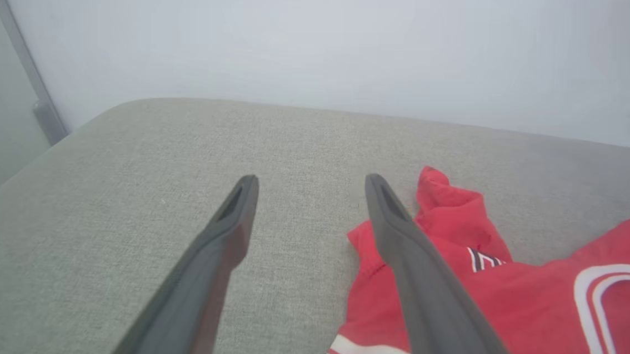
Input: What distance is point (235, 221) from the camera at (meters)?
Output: ~0.081 meters
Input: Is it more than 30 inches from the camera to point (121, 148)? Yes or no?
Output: No
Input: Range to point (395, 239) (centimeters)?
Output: ~7.9 centimeters
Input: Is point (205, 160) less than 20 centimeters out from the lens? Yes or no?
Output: No
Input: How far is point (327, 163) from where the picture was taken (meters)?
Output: ~0.330 meters
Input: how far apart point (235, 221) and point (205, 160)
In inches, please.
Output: ~10.4 inches
